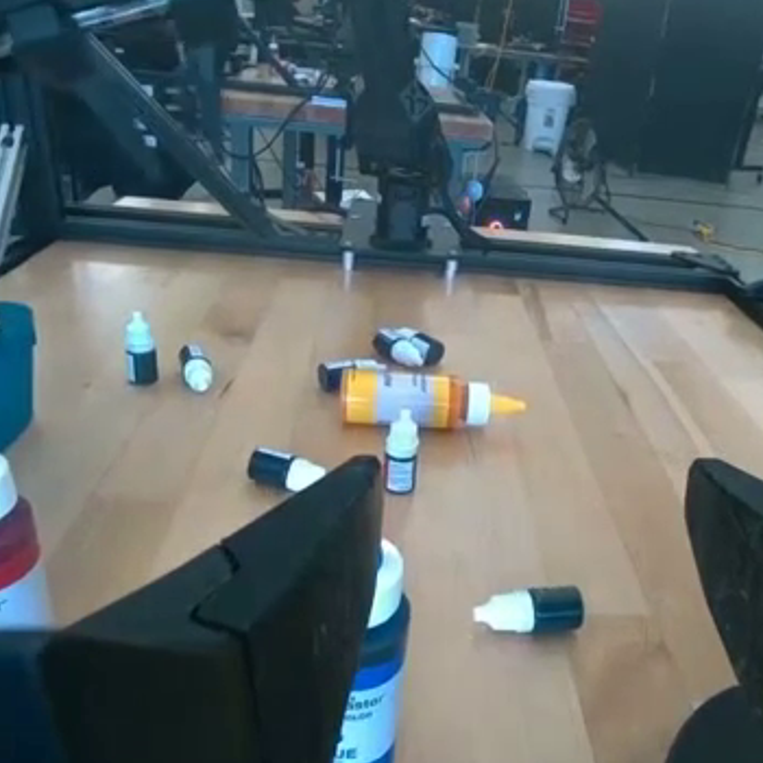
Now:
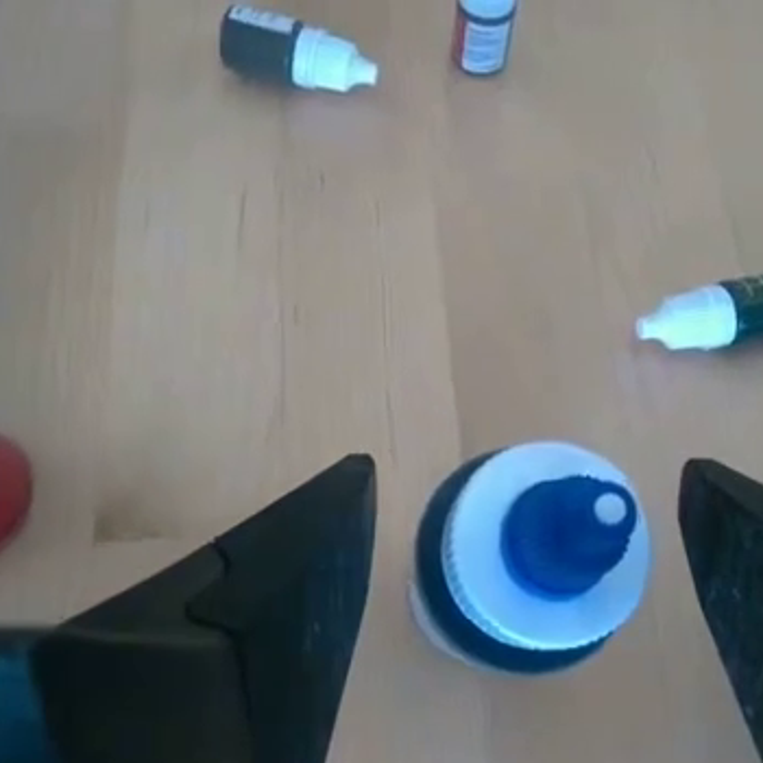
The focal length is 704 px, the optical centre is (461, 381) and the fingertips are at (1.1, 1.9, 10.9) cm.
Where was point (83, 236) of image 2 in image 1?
[139, 550]
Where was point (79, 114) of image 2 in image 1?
[157, 493]
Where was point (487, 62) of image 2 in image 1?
[401, 484]
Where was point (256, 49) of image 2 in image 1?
[267, 466]
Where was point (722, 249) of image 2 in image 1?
[538, 584]
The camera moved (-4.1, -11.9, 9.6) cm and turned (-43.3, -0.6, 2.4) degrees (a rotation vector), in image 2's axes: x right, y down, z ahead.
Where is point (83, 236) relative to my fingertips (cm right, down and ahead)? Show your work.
In image 1: (139, 550)
Lens distortion: small
Without the rotation = (139, 550) rotated by (43.3, 0.6, -2.4) degrees = (108, -5)
Disparity in y = -5 - 236 = -241 px
Pixels from centre = -5 - 381 = -386 px
Depth = (focal length × move down - pixels from centre × move ahead) / disparity = (704 × (-11.9) - (-386) × 9.6) / (-241) = (-8377.6 - (-3705.6)) / (-241) = -4672 / (-241) = 19.4 cm
Right of the camera = (x - centre x) × depth / focal length = (83 - 461) × 19.4 / 704 = -10.4 cm
Down from the camera = (y - centre y) × depth / focal length = (236 - 381) × 19.4 / 704 = -4.0 cm
Offset = (right, down, depth) - fingertips = (-10.4, -4.0, 19.4) - (1.1, 1.9, 10.9) = (-11.5, -5.9, 8.5) cm
Between the fingers? no
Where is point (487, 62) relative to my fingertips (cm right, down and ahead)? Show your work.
In image 1: (401, 484)
Lens distortion: small
Without the rotation = (401, 484) rotated by (43.3, 0.6, -2.4) degrees = (389, -108)
Disparity in y = -108 - 62 = -170 px
Pixels from centre = -108 - 381 = -489 px
Depth = (focal length × move down - pixels from centre × move ahead) / disparity = (704 × (-11.9) - (-489) × 9.6) / (-170) = (-8377.6 - (-4694.4)) / (-170) = -3683.2 / (-170) = 21.7 cm
Right of the camera = (x - centre x) × depth / focal length = (487 - 461) × 21.7 / 704 = 0.8 cm
Down from the camera = (y - centre y) × depth / focal length = (62 - 381) × 21.7 / 704 = -9.8 cm
Offset = (right, down, depth) - fingertips = (0.8, -9.8, 21.7) - (1.1, 1.9, 10.9) = (-0.3, -11.7, 10.8) cm
Between the fingers? no
